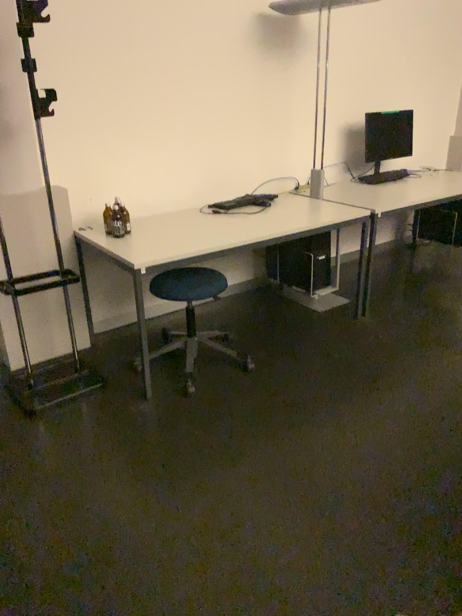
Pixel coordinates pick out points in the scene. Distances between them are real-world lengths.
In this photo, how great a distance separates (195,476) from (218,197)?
2083mm

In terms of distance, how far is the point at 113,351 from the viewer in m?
3.04

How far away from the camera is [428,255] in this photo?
14.7ft

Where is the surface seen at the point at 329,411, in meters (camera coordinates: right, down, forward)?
(0.48, 0.53, 2.45)

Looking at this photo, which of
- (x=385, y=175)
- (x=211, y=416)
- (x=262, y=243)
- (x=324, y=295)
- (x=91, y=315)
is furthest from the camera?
(x=385, y=175)

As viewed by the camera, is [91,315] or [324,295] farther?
[324,295]

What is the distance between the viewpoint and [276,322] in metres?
3.36

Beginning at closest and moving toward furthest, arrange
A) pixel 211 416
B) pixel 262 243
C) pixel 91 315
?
pixel 211 416, pixel 262 243, pixel 91 315

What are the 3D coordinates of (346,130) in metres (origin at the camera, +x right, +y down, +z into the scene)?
(0.94, -1.39, 4.14)

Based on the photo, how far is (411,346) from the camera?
302 centimetres

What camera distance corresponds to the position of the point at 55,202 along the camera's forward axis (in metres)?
2.83

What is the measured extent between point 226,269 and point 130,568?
244cm

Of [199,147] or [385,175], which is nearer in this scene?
[199,147]

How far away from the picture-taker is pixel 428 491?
196 cm

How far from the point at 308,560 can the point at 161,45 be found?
277 cm

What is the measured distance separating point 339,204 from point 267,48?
3.81 ft

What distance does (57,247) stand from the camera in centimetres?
286

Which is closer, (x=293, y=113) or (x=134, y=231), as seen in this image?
(x=134, y=231)

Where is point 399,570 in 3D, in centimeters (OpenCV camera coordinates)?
(54, 86, 164)

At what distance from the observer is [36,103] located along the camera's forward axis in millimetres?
2502

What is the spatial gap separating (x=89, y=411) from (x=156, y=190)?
4.88 ft

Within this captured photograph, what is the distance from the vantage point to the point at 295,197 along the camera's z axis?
3492mm

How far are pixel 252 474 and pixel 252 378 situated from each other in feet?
2.47
